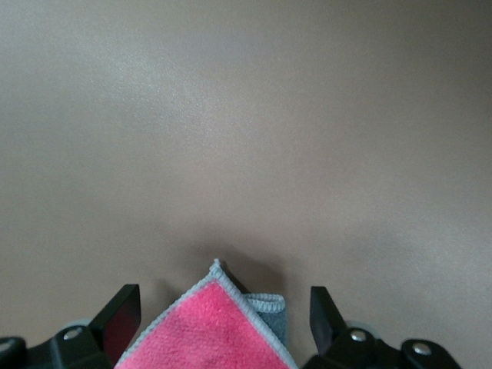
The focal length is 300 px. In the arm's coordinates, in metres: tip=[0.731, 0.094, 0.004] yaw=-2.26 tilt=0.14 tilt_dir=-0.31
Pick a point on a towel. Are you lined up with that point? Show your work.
Towel: at (216, 327)
Where the gripper would land: (228, 293)
Offset right in the image ≈ -0.005 m
Offset up in the image ≈ -0.012 m
Image right, in the arm's axes = (cos(yaw), sin(yaw)) = (cos(-2.26), sin(-2.26)) = (-0.636, -0.772)
Image up, in the arm's axes = (-sin(yaw), cos(yaw)) = (0.772, -0.636)
Move = offset right × image right + offset up × image up = -0.005 × (-0.636, -0.772) + (-0.012) × (0.772, -0.636) = (-0.006, 0.011) m
Target = tip + move = (0.731, 0.094) + (-0.006, 0.011) = (0.725, 0.105) m
Length of the move = √((-0.006)² + 0.011²) = 0.013 m
Lined up (within 0.02 m)? 0.013 < 0.02, so yes
